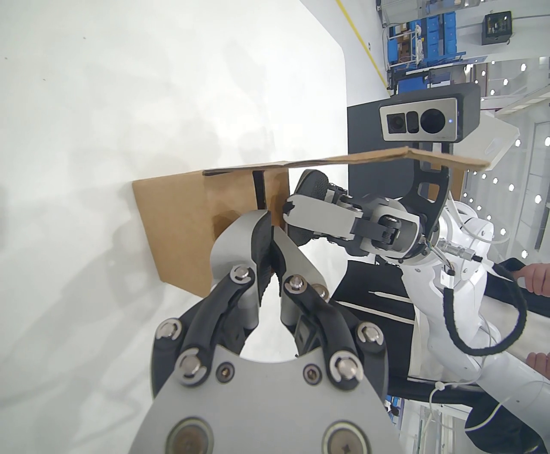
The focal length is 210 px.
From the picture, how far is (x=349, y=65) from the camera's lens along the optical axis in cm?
267.4

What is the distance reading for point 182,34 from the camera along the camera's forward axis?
0.530 feet

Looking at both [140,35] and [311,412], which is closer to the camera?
[311,412]

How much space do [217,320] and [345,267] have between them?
619 mm

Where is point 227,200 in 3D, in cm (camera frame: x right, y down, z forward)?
(-2.4, -1.7, 11.9)

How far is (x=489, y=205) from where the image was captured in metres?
4.934

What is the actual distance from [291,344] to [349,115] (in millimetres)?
1057

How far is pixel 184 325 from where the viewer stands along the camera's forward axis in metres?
0.075

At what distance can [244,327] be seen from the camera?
0.093m

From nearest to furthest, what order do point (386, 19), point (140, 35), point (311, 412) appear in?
1. point (311, 412)
2. point (140, 35)
3. point (386, 19)

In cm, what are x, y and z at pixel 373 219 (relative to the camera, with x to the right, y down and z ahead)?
(8.7, -0.9, 16.9)

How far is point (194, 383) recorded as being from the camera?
55mm

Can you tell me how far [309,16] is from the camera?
327mm

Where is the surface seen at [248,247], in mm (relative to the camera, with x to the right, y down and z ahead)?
(-10, 9, 103)

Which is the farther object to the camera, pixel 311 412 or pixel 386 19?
pixel 386 19

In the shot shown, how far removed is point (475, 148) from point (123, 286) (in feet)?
4.300

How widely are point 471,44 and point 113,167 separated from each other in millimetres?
8398

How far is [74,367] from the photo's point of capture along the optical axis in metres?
0.121

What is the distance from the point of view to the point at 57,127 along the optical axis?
4.26 inches

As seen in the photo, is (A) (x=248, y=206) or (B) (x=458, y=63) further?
(B) (x=458, y=63)

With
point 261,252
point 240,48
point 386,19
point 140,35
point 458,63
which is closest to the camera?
point 261,252

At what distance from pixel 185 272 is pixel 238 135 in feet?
0.523

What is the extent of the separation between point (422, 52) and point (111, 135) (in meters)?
7.918
